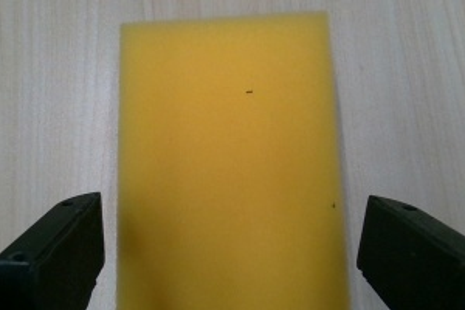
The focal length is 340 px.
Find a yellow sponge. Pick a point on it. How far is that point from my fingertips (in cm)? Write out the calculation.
Where the fingertips would meet: at (224, 205), depth ~ 11.2 cm
Yellow sponge: at (233, 293), depth ~ 10.0 cm
Forward = object depth - fingertip depth = 10.0 - 11.2 = -1.2 cm
Right of the fingertips ~ 0.2 cm
Down from the fingertips ~ 2.6 cm
Distance = sqrt(forward**2 + right**2 + down**2) = sqrt((-1.2)**2 + 0.2**2 + 2.6**2) = 2.9 cm
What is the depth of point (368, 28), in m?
0.14
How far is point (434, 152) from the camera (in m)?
0.13
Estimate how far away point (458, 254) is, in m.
0.06
